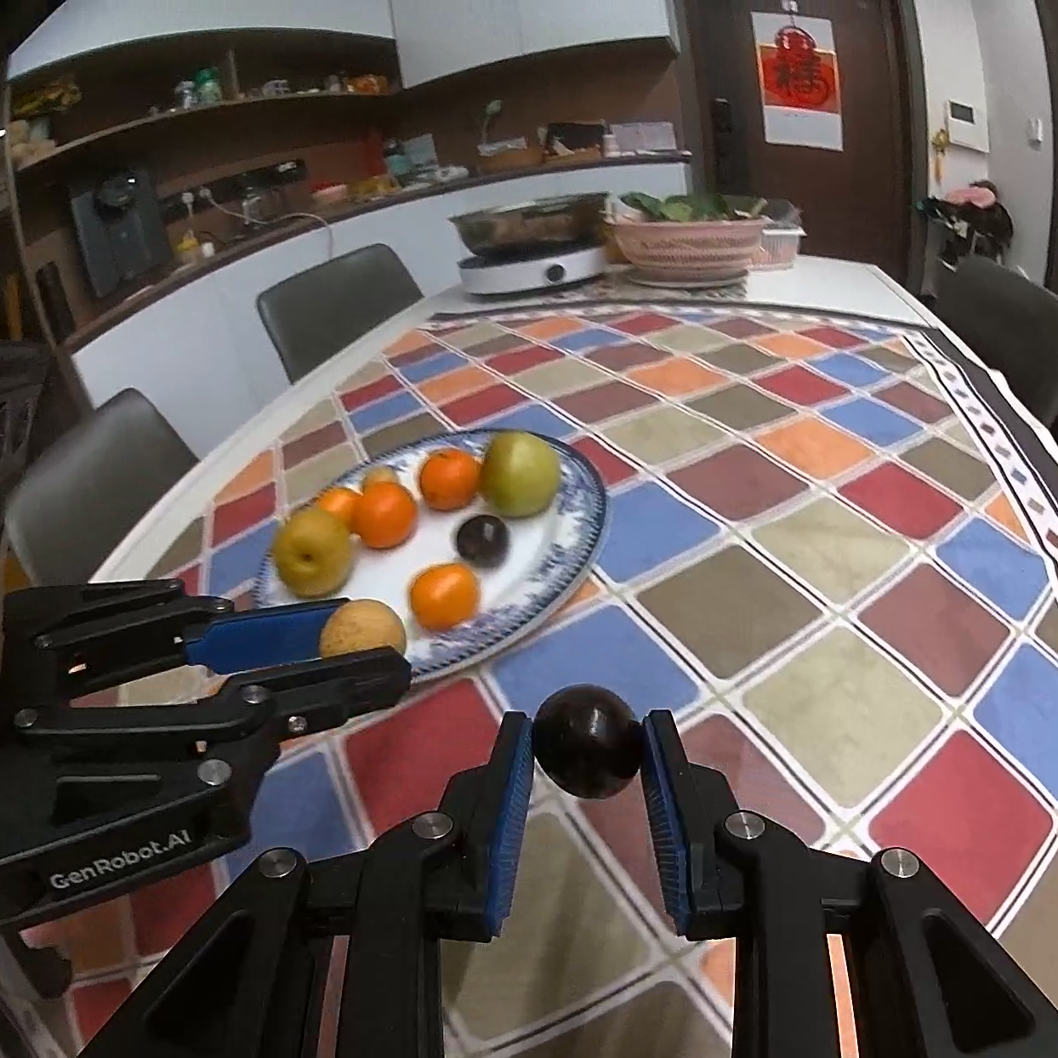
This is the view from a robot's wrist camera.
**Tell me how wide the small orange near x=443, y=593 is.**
33mm.

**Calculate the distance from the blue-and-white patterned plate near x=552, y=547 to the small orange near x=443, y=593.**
64mm.

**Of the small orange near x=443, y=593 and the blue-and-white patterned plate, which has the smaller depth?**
The small orange.

